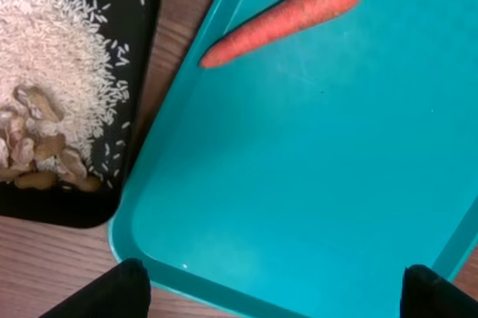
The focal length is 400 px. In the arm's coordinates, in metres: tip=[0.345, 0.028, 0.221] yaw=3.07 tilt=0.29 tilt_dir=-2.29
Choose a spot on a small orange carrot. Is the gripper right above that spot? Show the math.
Small orange carrot: pixel (282, 18)
Where the gripper would land: (225, 119)
Offset right in the image ≈ 0.040 m
Offset up in the image ≈ 0.075 m
Image right, in the arm's axes = (cos(yaw), sin(yaw)) = (cos(3.07), sin(3.07)) = (-0.997, 0.072)
Image up, in the arm's axes = (-sin(yaw), cos(yaw)) = (-0.072, -0.997)
Move = offset right × image right + offset up × image up = 0.040 × (-0.997, 0.072) + 0.075 × (-0.072, -0.997) = (-0.045, -0.072) m
New position = tip + move = (0.345, 0.028) + (-0.045, -0.072) = (0.300, -0.044) m
Distance to move = √((-0.045)² + (-0.072)²) = 0.085 m
Lined up (within 0.02 m)? 0.085 ≥ 0.02, so no
